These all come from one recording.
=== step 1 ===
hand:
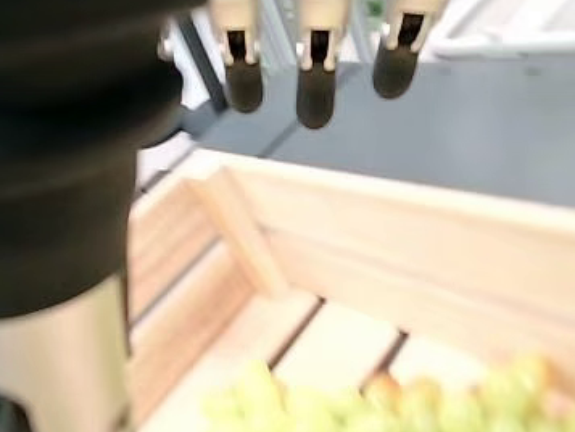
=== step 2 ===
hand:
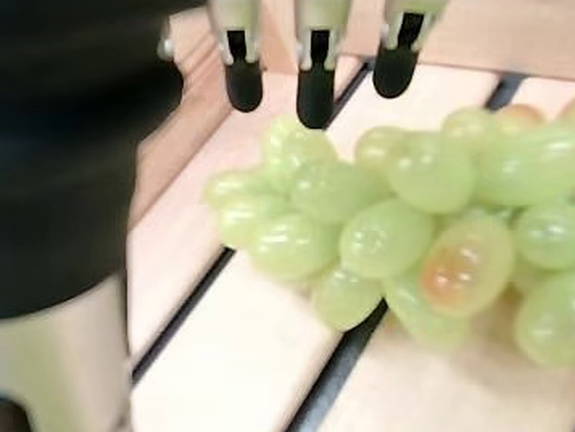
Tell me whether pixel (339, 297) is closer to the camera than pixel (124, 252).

No.

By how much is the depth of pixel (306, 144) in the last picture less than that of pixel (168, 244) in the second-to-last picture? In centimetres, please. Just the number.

14.8

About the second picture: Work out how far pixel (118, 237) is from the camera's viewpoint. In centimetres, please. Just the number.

6.3

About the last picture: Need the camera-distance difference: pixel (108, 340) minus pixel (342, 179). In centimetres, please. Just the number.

-9.8

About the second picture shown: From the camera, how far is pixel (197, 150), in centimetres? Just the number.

27.8

